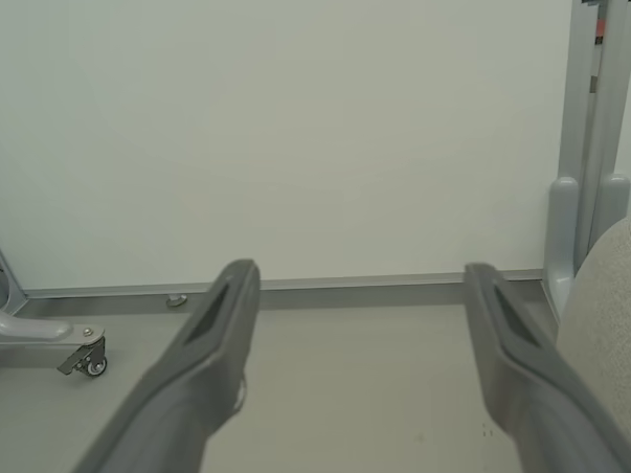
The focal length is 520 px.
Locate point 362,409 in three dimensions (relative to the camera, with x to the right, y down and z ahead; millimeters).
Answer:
(63, 225, 665)

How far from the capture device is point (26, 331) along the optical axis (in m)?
0.790

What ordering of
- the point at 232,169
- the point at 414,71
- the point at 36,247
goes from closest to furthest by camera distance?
the point at 414,71 < the point at 232,169 < the point at 36,247

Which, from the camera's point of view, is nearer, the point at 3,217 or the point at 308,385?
the point at 308,385

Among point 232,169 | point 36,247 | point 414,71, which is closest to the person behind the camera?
point 414,71

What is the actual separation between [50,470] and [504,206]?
2.271ft

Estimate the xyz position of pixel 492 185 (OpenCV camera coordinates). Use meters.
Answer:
(0.243, -0.069, 0.685)

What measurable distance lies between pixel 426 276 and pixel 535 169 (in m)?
0.225

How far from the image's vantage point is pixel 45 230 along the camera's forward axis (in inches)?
32.97

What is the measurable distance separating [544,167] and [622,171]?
3.83 inches

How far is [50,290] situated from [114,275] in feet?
0.432

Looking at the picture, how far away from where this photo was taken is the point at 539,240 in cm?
71.5

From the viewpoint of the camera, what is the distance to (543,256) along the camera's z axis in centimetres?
72.2

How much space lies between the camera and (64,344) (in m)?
0.787

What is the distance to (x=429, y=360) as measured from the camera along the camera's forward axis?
28.34 inches

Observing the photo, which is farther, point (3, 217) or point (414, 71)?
point (3, 217)

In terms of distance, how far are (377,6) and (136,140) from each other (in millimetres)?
376

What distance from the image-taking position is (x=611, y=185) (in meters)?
0.642

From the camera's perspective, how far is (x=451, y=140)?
664 mm

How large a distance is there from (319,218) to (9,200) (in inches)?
19.16

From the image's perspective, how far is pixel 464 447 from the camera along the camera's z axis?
591mm

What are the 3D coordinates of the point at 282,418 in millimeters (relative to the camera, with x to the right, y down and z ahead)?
(-42, 238, 676)

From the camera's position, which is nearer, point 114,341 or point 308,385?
point 308,385
